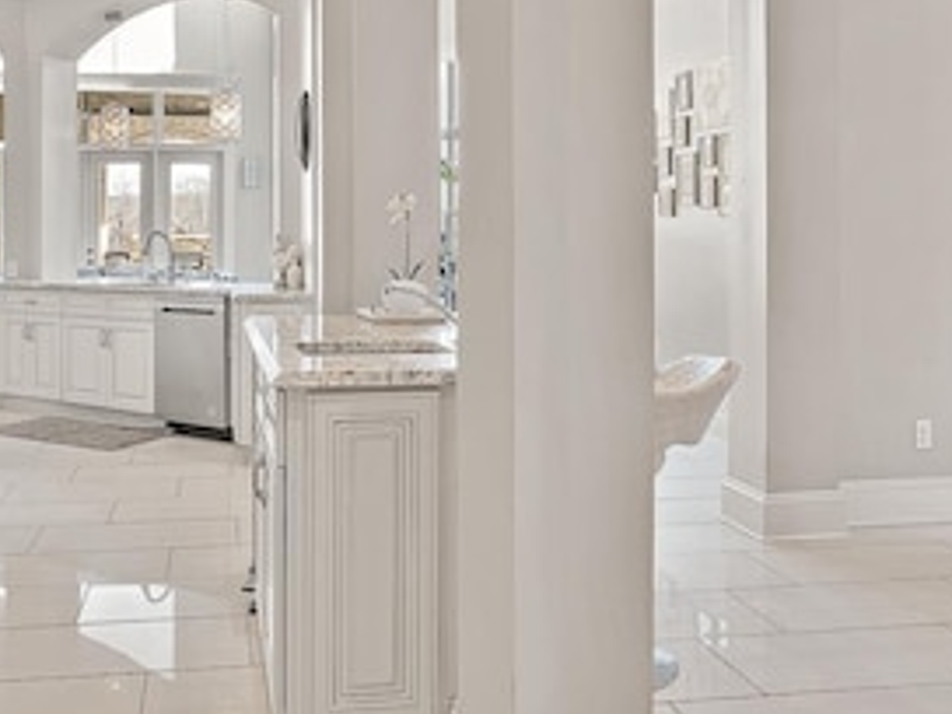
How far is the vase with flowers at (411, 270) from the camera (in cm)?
337.1
